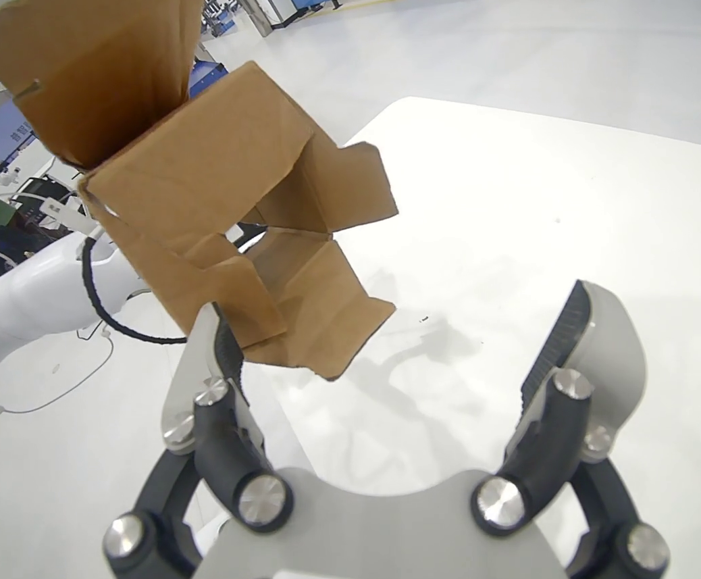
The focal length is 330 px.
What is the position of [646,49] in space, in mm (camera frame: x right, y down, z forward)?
(1493, -1218, 1398)

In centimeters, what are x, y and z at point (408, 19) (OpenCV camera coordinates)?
(60.5, -275.1, 312.6)

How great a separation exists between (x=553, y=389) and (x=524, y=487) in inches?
0.90

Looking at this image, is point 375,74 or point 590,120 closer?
point 590,120

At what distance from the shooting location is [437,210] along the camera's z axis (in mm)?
491

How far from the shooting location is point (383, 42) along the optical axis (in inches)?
119.72

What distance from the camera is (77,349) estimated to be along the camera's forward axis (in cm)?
239.0

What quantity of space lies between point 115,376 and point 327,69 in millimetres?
3326

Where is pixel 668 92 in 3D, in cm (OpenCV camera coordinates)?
(137.9, -85.9, 120.1)

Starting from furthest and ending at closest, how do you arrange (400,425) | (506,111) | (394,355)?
(506,111), (394,355), (400,425)

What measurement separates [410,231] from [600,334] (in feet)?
1.42

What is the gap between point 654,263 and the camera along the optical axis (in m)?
0.30

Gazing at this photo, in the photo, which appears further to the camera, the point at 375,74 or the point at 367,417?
the point at 375,74

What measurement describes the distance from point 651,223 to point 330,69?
366.4 centimetres

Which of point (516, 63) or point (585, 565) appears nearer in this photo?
point (585, 565)

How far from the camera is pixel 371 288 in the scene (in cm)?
46.7

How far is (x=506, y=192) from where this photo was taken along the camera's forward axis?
0.45 metres

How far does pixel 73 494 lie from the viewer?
5.277ft

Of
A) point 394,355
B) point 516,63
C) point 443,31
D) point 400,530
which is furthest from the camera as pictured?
point 443,31

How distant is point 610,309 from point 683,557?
27.8 cm

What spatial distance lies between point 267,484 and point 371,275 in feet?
1.40

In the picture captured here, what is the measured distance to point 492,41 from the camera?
2118 millimetres

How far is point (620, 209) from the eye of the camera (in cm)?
35.2
